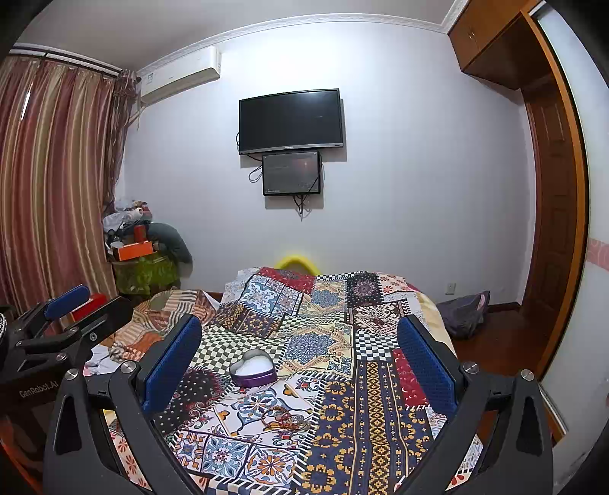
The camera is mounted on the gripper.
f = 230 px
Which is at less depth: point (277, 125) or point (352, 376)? Point (352, 376) is in front.
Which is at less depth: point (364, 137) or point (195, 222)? Point (364, 137) is in front.
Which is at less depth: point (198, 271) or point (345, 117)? Point (345, 117) is in front.
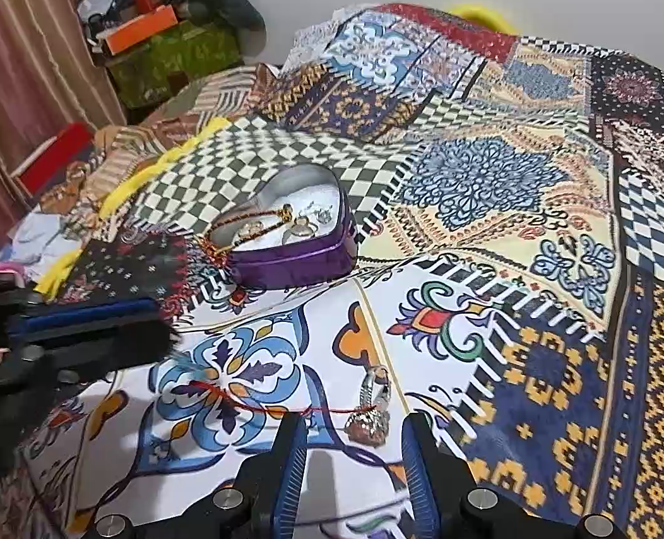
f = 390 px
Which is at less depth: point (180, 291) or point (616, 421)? Point (616, 421) is in front.
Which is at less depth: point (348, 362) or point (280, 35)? Point (348, 362) is in front.
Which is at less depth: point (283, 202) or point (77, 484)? Point (77, 484) is in front.
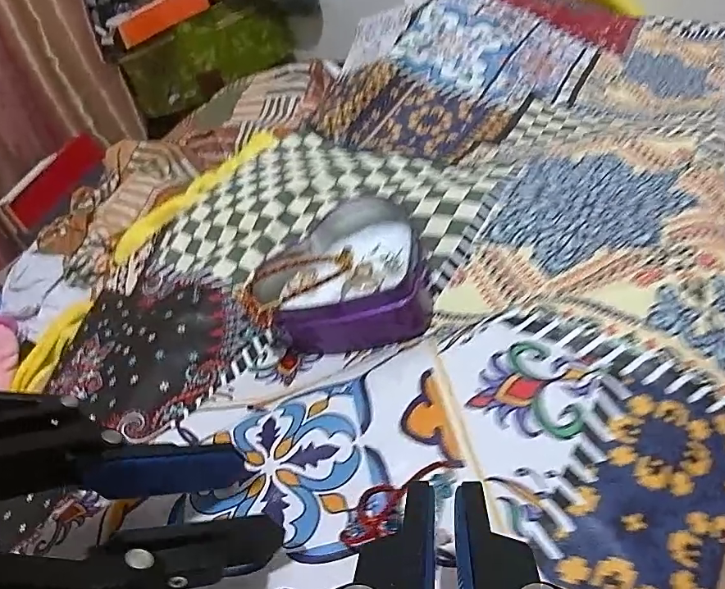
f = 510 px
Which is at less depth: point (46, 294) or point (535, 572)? Point (535, 572) is in front.
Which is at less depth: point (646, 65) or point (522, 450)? Point (522, 450) is in front.
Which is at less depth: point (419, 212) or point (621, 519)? Point (621, 519) is in front.
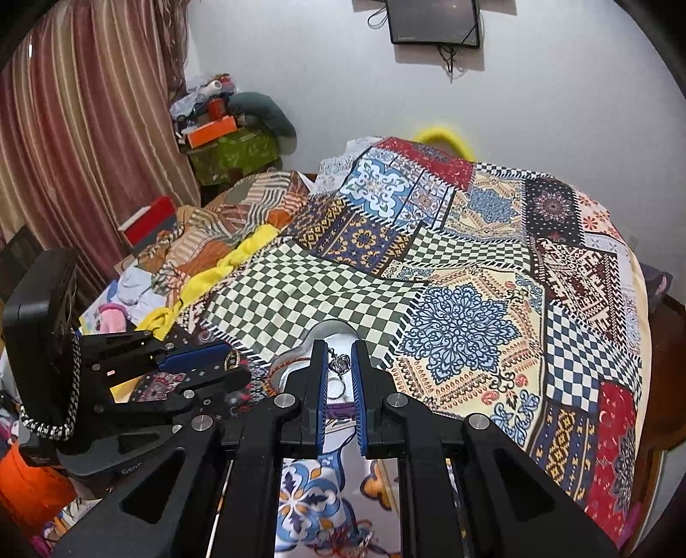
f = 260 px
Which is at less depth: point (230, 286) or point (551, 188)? Point (230, 286) is in front.
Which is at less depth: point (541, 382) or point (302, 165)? Point (541, 382) is in front.
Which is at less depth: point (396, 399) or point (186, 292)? Point (396, 399) is in front.
